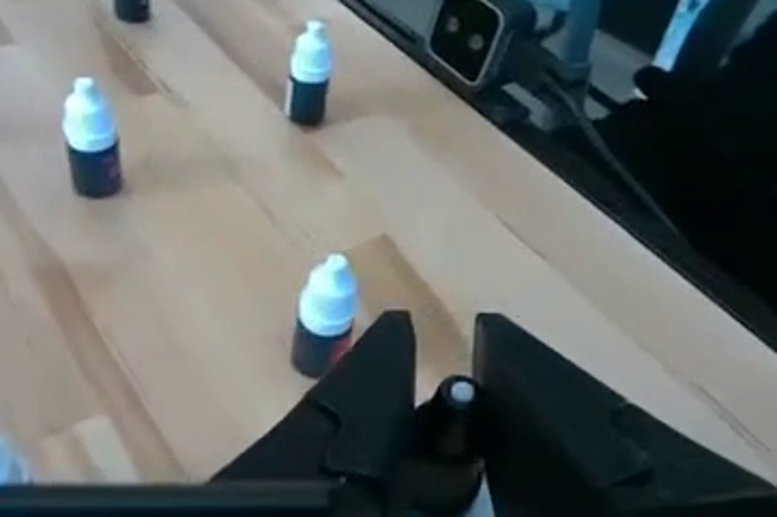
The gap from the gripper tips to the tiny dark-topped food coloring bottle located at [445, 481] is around 2 cm.
